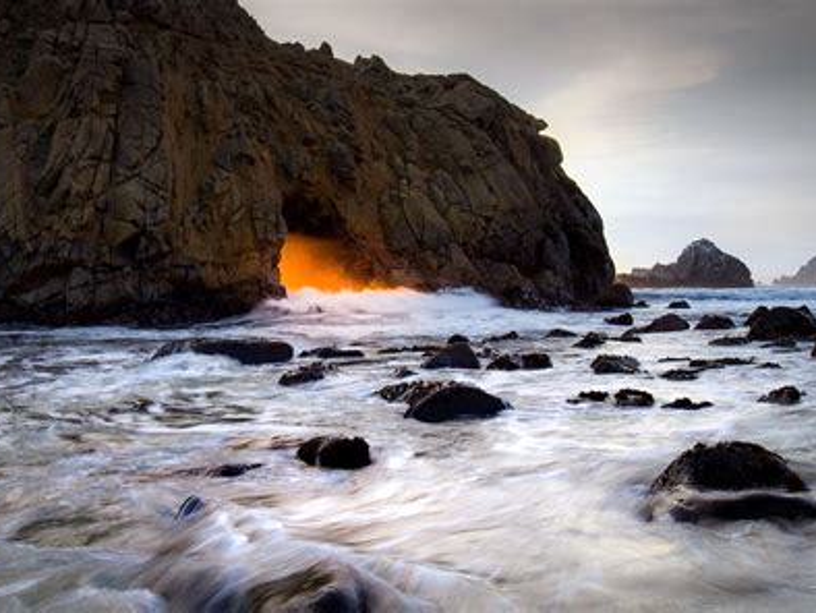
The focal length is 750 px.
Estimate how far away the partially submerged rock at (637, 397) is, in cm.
757.8
